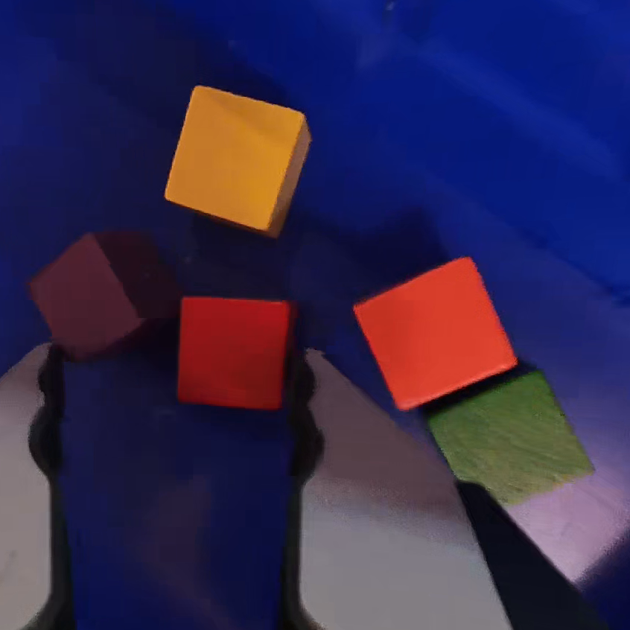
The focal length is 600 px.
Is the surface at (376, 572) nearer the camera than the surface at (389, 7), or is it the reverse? surface at (376, 572)
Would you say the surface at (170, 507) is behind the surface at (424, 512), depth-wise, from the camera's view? yes
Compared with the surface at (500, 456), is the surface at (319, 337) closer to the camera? no
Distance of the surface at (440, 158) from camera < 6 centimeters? no
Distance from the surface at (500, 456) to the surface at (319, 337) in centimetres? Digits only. 5.3
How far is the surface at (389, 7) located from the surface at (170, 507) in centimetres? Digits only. 13.1
